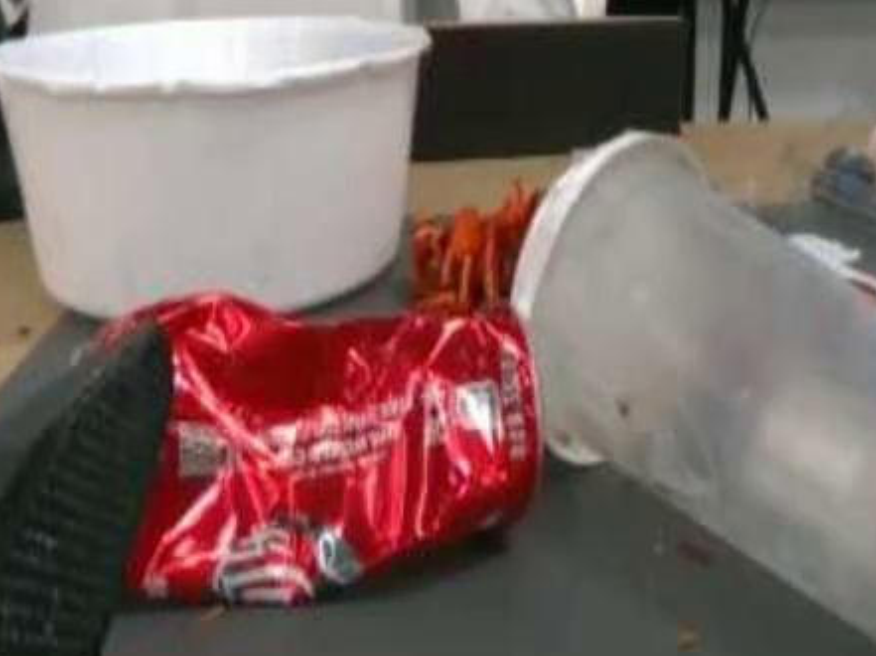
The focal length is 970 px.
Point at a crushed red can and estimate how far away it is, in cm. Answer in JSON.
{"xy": [330, 448], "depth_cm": 27.8}
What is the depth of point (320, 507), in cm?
27.3
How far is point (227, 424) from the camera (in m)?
0.276
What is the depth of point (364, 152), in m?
0.462
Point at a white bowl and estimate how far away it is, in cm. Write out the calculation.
Position in the image: (199, 156)
Endpoints: (18, 172), (407, 159)
Apparent size = sqrt((407 - 18)^2 + (172 - 159)^2) = 389 px
Real size: about 18.0 cm
Depth = focal length * real size / apparent size = 970 * 18.0 / 389 = 44.9 cm
